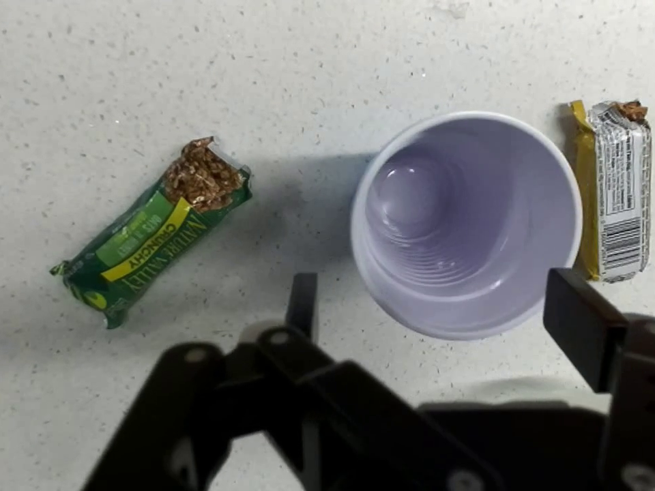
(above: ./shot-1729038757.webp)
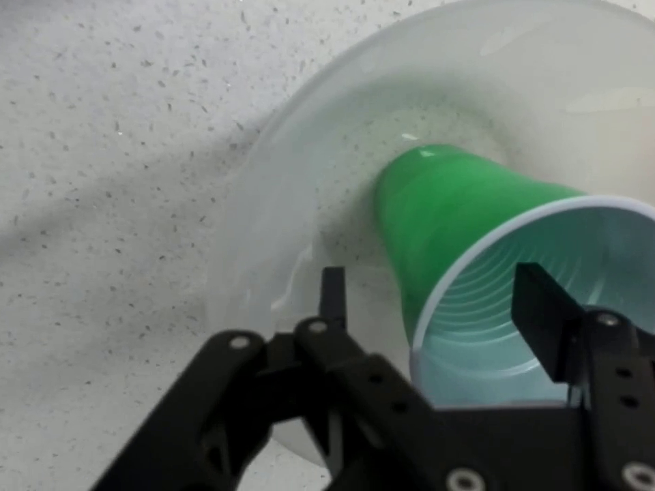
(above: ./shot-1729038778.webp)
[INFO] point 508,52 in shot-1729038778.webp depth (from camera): 0.228 m
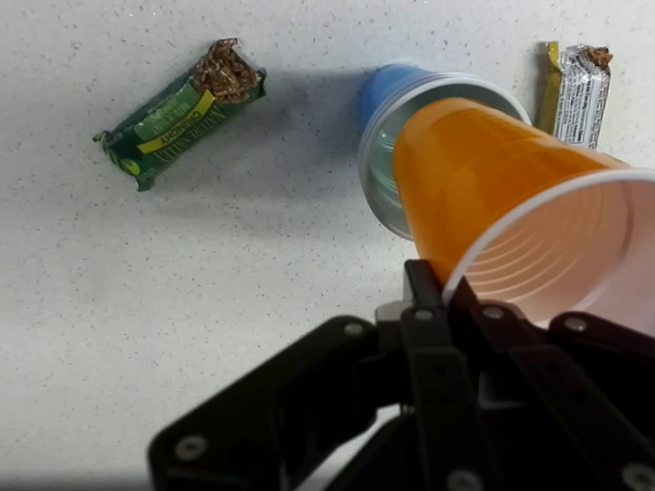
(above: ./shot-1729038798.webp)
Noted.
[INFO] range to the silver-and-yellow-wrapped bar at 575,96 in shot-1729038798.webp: 0.352 m
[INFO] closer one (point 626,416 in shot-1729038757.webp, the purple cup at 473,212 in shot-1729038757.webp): Point 626,416 in shot-1729038757.webp
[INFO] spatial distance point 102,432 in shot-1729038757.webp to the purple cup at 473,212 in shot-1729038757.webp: 0.283 m
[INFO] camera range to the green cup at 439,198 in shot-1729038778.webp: 0.176 m
